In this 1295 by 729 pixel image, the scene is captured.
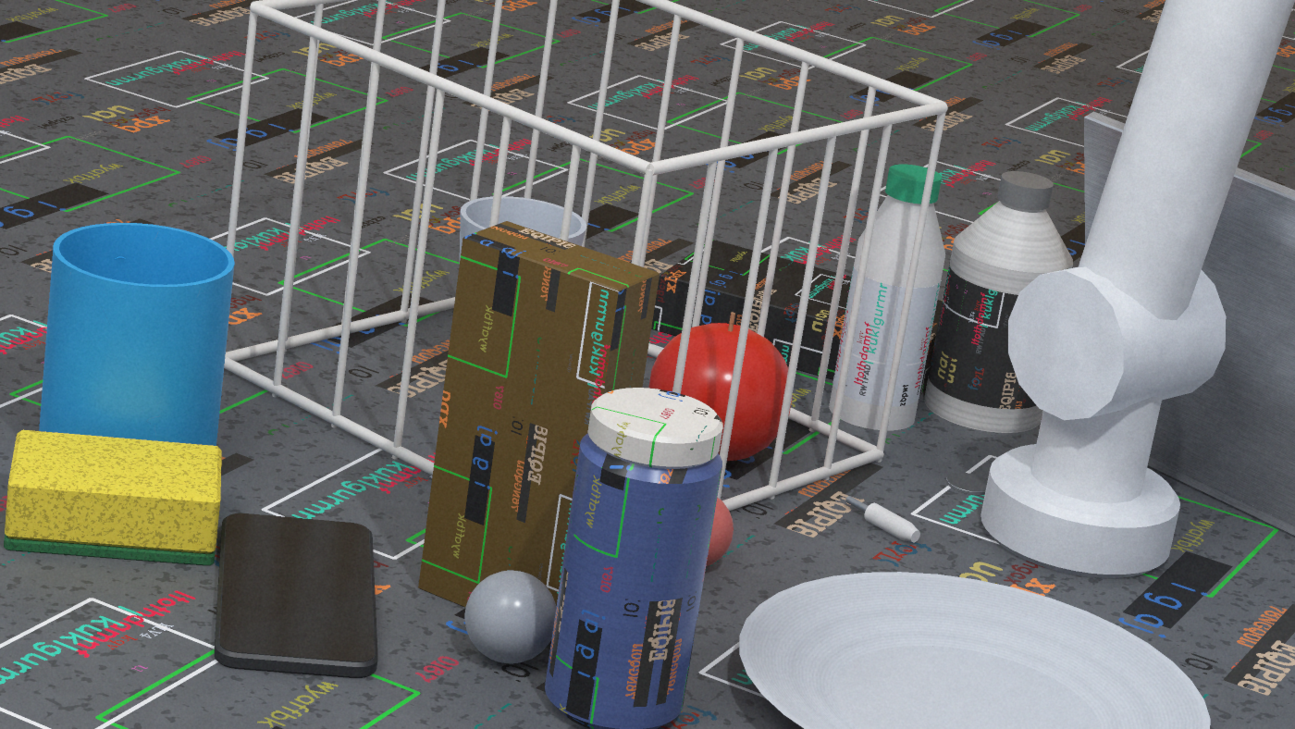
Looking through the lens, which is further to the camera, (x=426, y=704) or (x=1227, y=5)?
(x=1227, y=5)

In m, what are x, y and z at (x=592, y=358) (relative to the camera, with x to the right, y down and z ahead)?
(-0.025, -0.003, 1.421)

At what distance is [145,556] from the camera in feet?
4.894

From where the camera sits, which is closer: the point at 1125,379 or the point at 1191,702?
the point at 1191,702

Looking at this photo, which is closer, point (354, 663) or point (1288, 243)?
point (354, 663)

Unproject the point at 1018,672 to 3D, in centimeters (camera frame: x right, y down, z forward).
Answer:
(17.9, 14.8, 150.7)

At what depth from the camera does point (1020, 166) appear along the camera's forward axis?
7.577 feet

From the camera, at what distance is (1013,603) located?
1.548 m

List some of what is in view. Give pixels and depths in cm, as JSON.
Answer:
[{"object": "bottle", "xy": [890, 305], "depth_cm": 175.6}, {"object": "coin", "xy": [968, 483], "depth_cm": 172.4}]

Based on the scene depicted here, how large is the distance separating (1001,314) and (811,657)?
366mm

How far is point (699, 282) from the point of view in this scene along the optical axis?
70.93 inches

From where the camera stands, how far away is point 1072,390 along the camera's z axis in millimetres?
1608

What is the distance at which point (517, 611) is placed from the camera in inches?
56.07

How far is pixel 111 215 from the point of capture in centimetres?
193.5

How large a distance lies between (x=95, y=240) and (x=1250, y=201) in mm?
598

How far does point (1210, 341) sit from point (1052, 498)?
11.6 cm

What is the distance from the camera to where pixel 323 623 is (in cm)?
144.1

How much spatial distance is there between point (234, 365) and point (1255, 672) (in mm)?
575
